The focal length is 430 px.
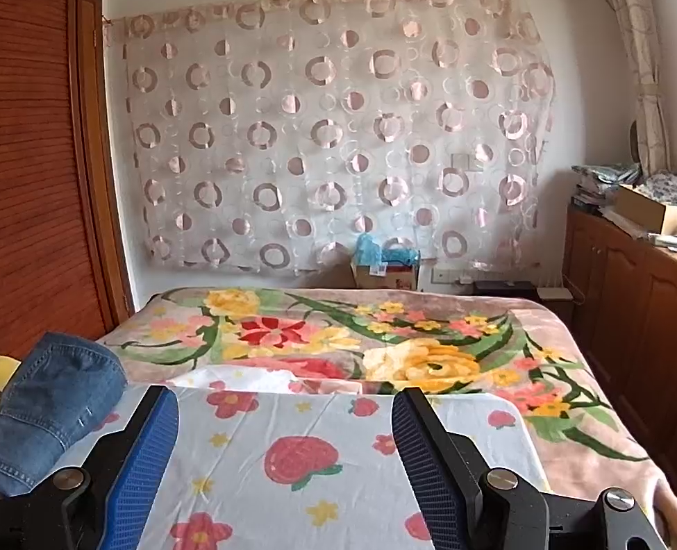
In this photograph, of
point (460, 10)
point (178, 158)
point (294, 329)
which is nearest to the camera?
point (294, 329)

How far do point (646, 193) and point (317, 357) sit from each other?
1.541 m

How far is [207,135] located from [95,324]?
1.209m

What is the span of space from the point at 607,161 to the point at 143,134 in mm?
2528

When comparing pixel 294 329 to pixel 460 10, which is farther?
pixel 460 10

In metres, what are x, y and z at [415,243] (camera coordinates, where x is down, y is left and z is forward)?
(-0.162, -0.397, 2.185)

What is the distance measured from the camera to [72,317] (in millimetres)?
1104

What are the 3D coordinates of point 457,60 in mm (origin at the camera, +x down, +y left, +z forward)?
(-1043, -605, 1865)

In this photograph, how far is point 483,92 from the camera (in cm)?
190.3

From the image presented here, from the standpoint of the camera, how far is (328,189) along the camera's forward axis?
2.127 metres

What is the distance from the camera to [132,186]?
2146mm

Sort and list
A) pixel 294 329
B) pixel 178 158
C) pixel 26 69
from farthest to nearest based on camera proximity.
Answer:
pixel 178 158 → pixel 294 329 → pixel 26 69

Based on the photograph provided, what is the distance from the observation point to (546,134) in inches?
76.93

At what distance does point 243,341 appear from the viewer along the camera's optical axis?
4.108ft

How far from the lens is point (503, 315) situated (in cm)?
141.9

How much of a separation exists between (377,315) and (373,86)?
1.164m

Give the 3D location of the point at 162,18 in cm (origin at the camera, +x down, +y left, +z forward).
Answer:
(-136.4, 87.6, 182.6)

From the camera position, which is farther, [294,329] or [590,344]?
[590,344]

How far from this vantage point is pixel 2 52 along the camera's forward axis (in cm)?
72.9

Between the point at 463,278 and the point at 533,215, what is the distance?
50.9 centimetres

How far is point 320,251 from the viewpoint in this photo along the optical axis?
222.8 cm

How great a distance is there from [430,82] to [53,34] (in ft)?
5.362

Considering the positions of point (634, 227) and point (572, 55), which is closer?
point (634, 227)
